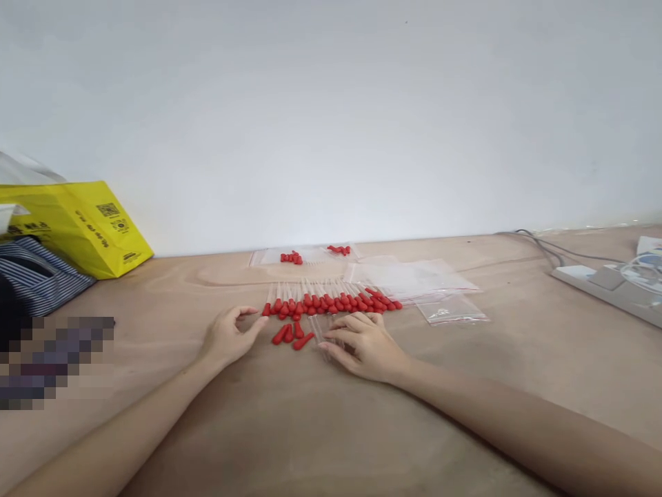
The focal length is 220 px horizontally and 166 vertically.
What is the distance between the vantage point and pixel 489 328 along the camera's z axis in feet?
1.19

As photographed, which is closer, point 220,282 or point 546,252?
point 220,282

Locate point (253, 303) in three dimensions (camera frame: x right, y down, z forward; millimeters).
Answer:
(-154, 143, 421)

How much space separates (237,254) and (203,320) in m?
0.29

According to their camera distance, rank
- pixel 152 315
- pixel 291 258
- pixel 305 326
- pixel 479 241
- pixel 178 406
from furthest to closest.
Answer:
pixel 479 241 → pixel 291 258 → pixel 152 315 → pixel 305 326 → pixel 178 406

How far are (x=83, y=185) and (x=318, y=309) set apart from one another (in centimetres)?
64.8

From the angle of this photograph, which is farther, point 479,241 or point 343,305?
point 479,241

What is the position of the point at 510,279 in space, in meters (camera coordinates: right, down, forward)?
(0.395, 0.091, 0.501)

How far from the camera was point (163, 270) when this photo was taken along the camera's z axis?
55.7cm

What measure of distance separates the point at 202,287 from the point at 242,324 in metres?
0.19

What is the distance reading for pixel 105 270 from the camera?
500 mm

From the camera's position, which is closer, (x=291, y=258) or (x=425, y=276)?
(x=425, y=276)

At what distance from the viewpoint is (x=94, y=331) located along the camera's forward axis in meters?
0.35

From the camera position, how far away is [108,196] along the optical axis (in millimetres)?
513

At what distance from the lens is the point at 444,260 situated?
563 millimetres

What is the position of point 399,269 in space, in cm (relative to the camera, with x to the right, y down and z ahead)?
(16.1, 6.6, 52.4)

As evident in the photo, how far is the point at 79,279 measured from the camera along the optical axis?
1.556 feet

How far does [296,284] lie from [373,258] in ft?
0.74

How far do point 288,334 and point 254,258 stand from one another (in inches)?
13.14

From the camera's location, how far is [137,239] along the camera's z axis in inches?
22.96

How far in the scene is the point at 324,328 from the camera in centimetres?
35.8

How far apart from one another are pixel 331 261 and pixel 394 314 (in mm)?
240

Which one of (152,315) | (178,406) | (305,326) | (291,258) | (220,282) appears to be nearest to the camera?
(178,406)
